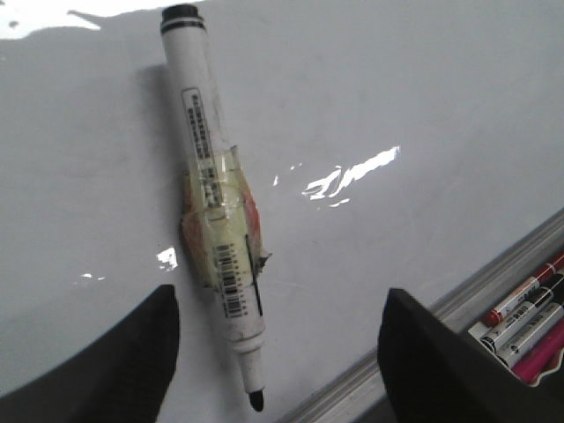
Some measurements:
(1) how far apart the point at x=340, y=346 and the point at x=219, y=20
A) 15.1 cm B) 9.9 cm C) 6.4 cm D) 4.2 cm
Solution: A) 15.1 cm
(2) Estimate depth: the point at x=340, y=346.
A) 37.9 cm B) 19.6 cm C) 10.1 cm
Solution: B) 19.6 cm
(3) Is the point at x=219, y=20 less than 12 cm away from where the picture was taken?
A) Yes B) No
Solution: B) No
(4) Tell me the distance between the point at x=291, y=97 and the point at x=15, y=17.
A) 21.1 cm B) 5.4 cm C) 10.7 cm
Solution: C) 10.7 cm
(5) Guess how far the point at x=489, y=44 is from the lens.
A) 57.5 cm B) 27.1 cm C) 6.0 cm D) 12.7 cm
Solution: B) 27.1 cm
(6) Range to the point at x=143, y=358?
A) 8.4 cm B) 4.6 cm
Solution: A) 8.4 cm
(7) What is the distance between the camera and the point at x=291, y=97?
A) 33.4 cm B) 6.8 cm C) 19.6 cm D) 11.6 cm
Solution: C) 19.6 cm
